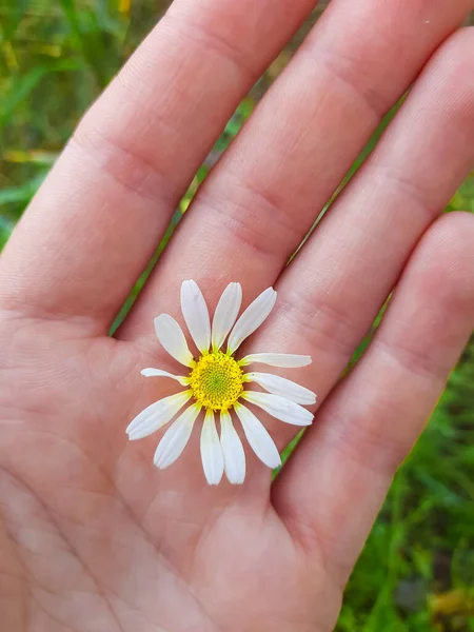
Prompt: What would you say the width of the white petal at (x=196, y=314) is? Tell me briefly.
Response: Around 4mm across.

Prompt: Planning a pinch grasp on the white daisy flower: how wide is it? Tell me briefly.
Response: The white daisy flower: about 32mm.

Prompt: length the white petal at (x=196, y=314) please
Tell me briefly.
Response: 12mm or so.

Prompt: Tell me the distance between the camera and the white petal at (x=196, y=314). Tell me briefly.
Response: Approximately 172mm.

